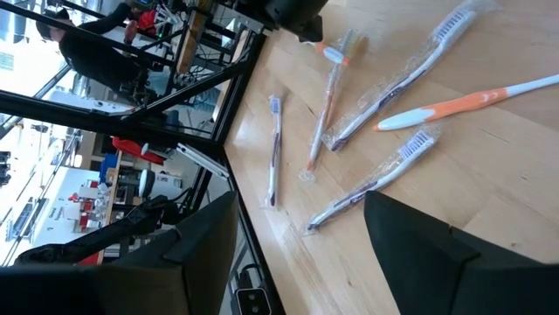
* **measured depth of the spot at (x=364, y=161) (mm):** 303
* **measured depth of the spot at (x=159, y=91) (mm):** 1990
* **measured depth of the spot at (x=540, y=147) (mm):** 178
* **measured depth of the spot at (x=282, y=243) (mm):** 407
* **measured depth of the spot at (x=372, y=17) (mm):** 337
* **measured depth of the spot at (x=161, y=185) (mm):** 4274
